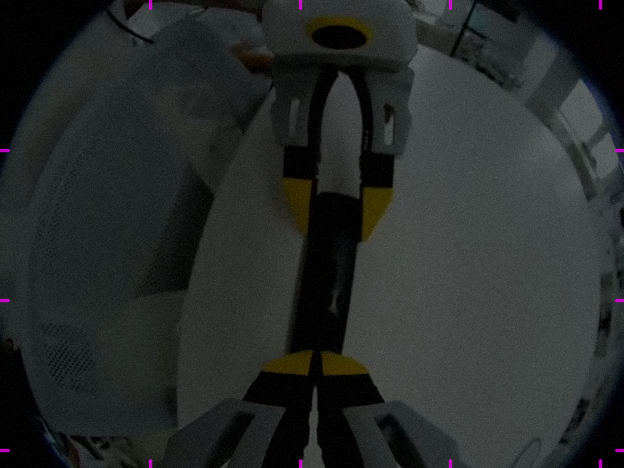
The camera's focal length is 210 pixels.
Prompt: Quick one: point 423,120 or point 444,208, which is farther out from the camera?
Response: point 423,120

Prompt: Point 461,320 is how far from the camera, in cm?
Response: 15.0

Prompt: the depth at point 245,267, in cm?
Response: 16.3

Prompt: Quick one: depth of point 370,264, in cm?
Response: 16.3

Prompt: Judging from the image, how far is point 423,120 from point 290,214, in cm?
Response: 22.1

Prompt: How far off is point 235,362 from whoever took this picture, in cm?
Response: 14.4

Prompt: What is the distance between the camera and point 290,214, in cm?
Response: 17.3

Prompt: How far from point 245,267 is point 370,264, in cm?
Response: 10.3

